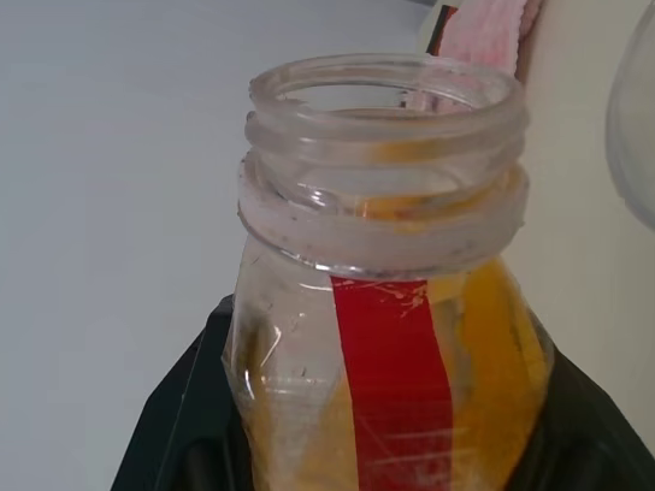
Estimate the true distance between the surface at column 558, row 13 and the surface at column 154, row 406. 18.1 inches
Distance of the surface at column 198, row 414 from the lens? 2.4 inches
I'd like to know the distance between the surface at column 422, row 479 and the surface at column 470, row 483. 0.3 inches
